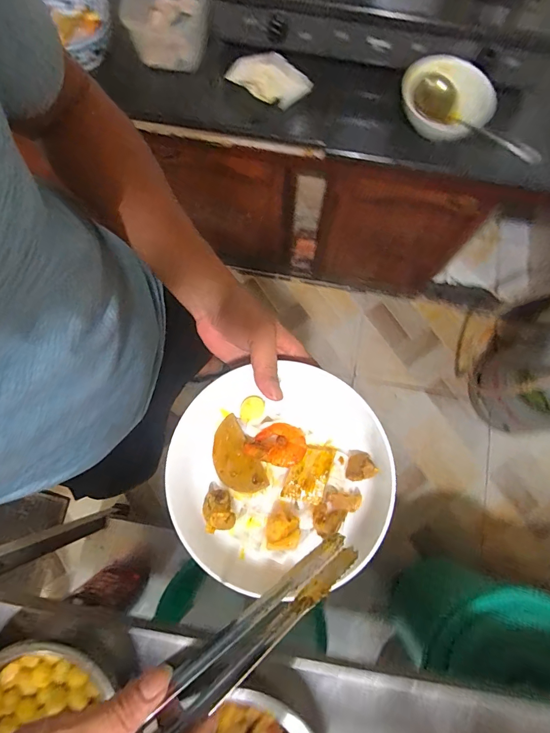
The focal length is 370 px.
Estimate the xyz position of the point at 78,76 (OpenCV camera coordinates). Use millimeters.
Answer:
(-165, -245, 316)

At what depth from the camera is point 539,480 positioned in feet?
4.08

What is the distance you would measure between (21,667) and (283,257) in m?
1.17

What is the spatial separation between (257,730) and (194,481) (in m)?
0.34

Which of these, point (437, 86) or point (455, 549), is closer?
point (437, 86)

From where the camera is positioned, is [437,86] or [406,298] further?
[406,298]

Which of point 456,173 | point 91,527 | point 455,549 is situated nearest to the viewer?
point 456,173

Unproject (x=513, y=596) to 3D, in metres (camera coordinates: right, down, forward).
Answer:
(0.459, 0.442, 0.721)

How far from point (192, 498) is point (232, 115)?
811 mm

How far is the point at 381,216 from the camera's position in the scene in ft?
3.41

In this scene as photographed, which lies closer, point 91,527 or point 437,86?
point 437,86

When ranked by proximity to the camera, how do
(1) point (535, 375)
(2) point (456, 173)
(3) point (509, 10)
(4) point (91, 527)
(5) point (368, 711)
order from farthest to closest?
(4) point (91, 527), (1) point (535, 375), (2) point (456, 173), (3) point (509, 10), (5) point (368, 711)

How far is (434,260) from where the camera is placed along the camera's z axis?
3.654ft

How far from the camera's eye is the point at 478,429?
1287 millimetres

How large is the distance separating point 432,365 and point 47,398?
129.1 cm

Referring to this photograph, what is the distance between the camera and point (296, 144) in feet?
2.65

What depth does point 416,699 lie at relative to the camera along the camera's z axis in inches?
19.51

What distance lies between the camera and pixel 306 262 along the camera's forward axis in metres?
1.37

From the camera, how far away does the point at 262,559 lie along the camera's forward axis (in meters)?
0.35

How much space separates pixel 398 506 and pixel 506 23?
4.009ft

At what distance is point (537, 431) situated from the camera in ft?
4.11

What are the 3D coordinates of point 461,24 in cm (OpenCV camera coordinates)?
(34.9, -64.0, 70.0)

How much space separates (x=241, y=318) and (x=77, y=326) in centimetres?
13.0
